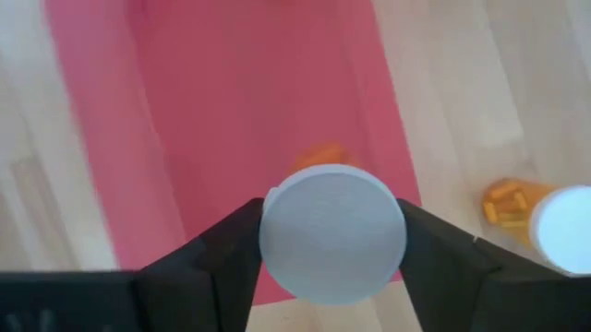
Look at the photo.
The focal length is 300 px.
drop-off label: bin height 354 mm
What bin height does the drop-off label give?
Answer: 354 mm
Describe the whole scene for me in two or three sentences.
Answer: A dark gripper is closed around or positioned at a white-capped orange container, seen from above. Below it is a flat reddish-pink item on a light wooden table. A second orange container with a white cap is off to the right.
Is the pill bottle near (333, 233) further away from the camera than the point at (574, 281)? Return a boolean.
Answer: True
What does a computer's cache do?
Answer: It keeps recently or often used data somewhere quick to reach so it can be fetched faster.
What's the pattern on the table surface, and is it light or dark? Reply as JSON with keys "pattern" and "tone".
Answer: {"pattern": "wood grain", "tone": "light"}
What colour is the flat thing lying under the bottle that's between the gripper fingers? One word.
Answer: Red
